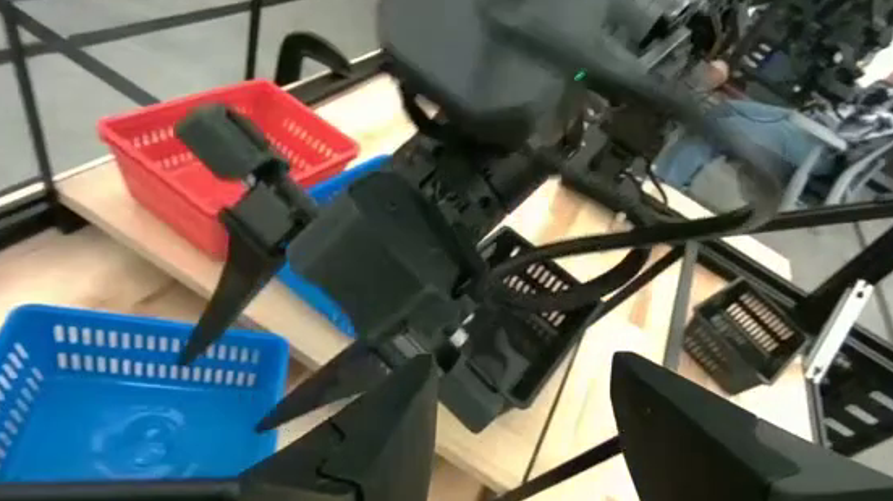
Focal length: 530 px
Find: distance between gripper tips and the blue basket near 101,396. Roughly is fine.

The fingertips are 35 cm from the blue basket near 101,396.

